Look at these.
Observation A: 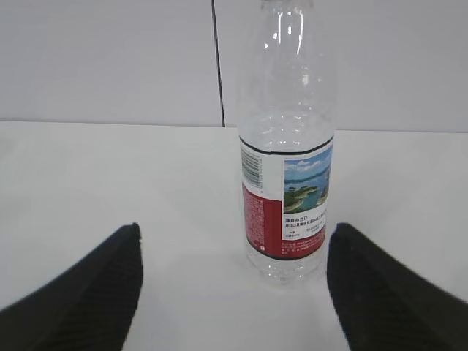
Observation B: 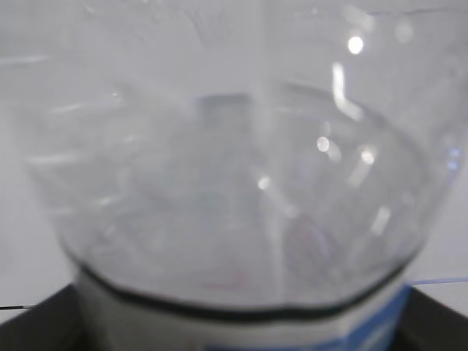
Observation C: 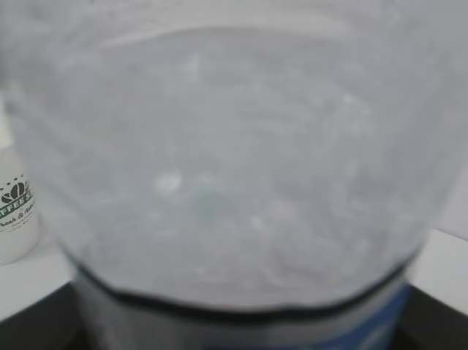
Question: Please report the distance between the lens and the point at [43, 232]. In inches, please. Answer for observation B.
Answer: 18.2

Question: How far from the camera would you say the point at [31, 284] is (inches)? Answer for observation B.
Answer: 17.4

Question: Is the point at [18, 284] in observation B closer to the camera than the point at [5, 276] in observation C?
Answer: No.

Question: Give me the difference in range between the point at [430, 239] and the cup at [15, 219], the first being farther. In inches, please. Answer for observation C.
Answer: 3.7

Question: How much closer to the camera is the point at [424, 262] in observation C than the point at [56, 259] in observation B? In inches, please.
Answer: 3.6

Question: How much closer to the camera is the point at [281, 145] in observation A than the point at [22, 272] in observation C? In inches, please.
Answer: 3.7

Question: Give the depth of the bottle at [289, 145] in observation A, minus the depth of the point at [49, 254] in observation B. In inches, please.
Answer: -9.5

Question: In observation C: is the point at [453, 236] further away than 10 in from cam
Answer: Yes.

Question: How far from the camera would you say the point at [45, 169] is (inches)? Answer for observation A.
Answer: 17.9

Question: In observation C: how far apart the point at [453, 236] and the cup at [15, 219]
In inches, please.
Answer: 17.0

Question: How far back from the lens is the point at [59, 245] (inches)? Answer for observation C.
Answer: 13.4

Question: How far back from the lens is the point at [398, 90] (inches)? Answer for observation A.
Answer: 17.9

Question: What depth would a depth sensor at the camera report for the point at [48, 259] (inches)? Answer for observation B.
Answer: 17.8

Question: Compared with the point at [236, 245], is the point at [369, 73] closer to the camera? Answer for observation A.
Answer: No.

